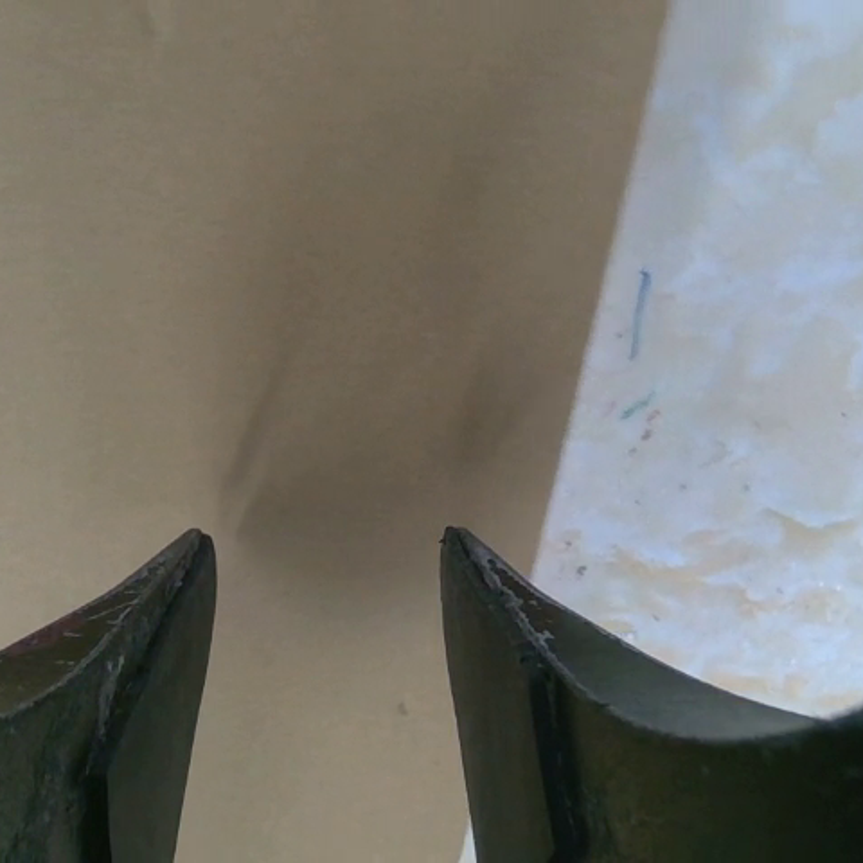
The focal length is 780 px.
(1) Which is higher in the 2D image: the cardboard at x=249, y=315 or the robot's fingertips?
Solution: the cardboard at x=249, y=315
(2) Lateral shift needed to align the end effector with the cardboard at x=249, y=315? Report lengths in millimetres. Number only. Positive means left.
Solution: 21
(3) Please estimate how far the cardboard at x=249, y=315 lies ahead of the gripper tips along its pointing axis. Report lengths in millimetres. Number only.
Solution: 74
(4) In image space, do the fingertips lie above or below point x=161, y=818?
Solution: above
